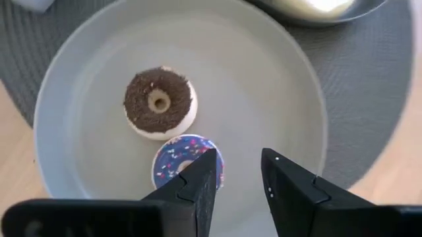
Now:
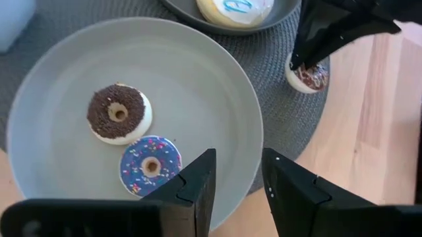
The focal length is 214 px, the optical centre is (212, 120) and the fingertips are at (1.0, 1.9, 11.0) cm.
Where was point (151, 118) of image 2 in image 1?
[195, 115]
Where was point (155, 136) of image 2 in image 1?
[198, 136]
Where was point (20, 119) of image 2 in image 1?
[49, 101]
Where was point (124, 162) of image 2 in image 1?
[159, 162]
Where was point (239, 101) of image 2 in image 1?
[300, 103]
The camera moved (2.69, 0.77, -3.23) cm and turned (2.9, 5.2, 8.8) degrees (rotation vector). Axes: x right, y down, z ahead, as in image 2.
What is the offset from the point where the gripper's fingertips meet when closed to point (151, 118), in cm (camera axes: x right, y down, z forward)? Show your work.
In image 1: (195, 115)
Lens distortion: small
With the camera's turn undone = (195, 115) rotated by (-2.9, -5.2, -8.8) degrees = (176, 130)
Parallax in x = 176 - 151 = 25 px
Pixels from centre = 176 - 212 = -36 px
Depth = (focal length · move right - pixels from centre · move ahead) / parallax = (214 · 2.69 - (-36) · (-3.23)) / 25 = (575.66 - 116.28) / 25 = 459.38 / 25 = 18.4 cm
Right of the camera = (x - centre x) · depth / focal length = (151 - 212) · 18.4 / 214 = -5.2 cm
Down from the camera = (y - centre y) · depth / focal length = (118 - 120) · 18.4 / 214 = -0.2 cm
From the fingertips = (right, down, depth) - fingertips = (-5.2, -0.2, 18.4) - (1.0, 1.9, 11.0) = (-6.2, -2.1, 7.4) cm
Between the fingers? no
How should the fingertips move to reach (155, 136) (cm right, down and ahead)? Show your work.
In image 1: (198, 136)
Lens distortion: small
With the camera's turn undone = (198, 136) rotated by (-2.9, -5.2, -8.8) degrees = (182, 151)
Parallax in x = 182 - 155 = 27 px
Pixels from centre = 182 - 212 = -30 px
Depth = (focal length · move right - pixels from centre · move ahead) / parallax = (214 · 2.69 - (-30) · (-3.23)) / 27 = (575.66 - 96.9) / 27 = 478.76 / 27 = 17.7 cm
Right of the camera = (x - centre x) · depth / focal length = (155 - 212) · 17.7 / 214 = -4.7 cm
Down from the camera = (y - centre y) · depth / focal length = (136 - 120) · 17.7 / 214 = 1.3 cm
From the fingertips = (right, down, depth) - fingertips = (-4.7, 1.3, 17.7) - (1.0, 1.9, 11.0) = (-5.7, -0.6, 6.7) cm
Between the fingers? no
